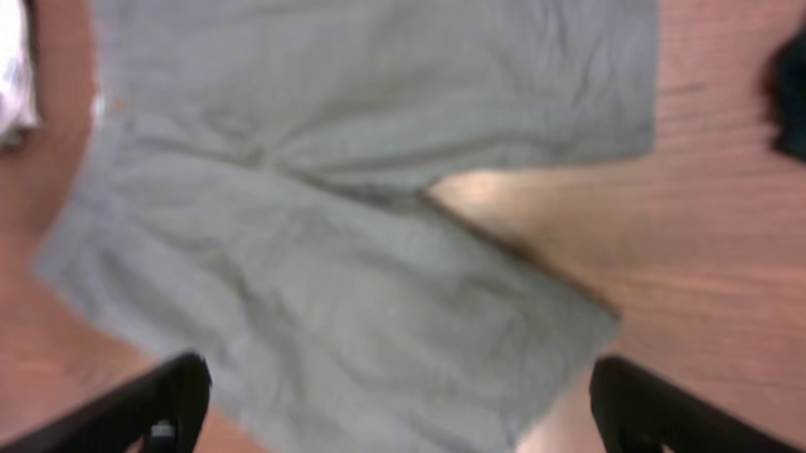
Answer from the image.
Tell me which way, left or right, the TCP should go for the grey cloth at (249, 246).

Left.

With 10 centimetres more along my pointing direction, would I still be short of the grey cloth? True or false?

True.

